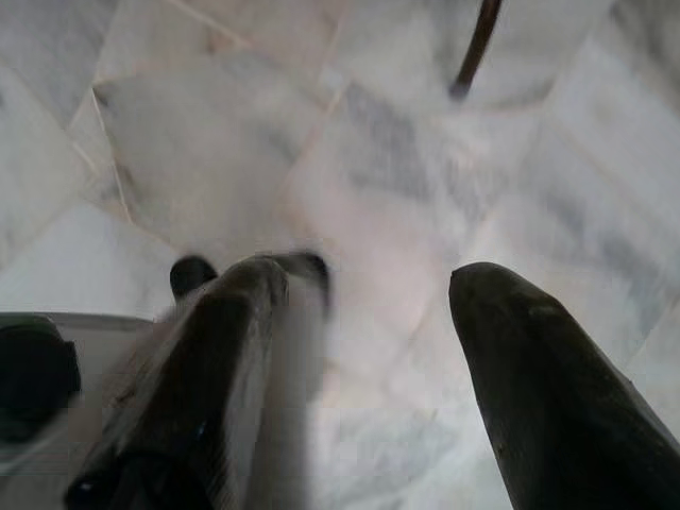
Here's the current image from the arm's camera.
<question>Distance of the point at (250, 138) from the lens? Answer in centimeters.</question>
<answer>62.4</answer>
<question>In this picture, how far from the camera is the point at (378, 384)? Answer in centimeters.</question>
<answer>63.3</answer>
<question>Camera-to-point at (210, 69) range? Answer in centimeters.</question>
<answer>62.2</answer>
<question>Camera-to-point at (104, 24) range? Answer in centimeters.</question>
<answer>62.7</answer>
